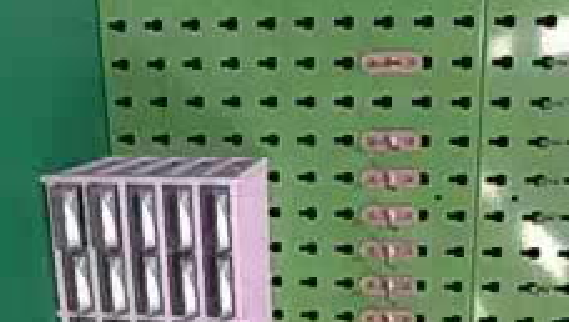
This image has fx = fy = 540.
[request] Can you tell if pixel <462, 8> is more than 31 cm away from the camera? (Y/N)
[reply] Y
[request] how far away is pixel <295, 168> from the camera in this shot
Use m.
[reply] 0.727 m
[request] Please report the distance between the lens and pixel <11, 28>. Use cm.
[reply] 58.4 cm
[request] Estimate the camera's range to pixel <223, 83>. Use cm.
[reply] 72.6 cm
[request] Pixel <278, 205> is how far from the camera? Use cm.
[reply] 74.1 cm
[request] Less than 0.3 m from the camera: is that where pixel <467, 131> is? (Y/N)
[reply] N
